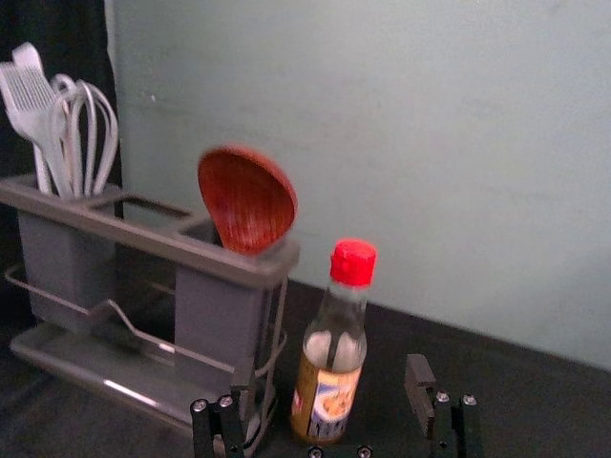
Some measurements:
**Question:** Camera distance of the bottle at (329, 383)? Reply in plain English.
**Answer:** About 10.4 inches from the camera.

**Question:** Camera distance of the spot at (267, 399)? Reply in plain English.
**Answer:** About 11.7 inches from the camera.

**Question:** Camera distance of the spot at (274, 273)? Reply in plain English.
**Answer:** About 8.9 inches from the camera.

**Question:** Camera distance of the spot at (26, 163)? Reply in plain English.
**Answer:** About 31.0 inches from the camera.

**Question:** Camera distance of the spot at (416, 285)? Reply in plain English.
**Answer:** About 32.1 inches from the camera.

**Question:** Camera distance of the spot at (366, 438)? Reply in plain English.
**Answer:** About 12.5 inches from the camera.

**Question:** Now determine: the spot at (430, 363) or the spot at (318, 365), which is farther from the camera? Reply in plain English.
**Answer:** The spot at (430, 363) is farther.

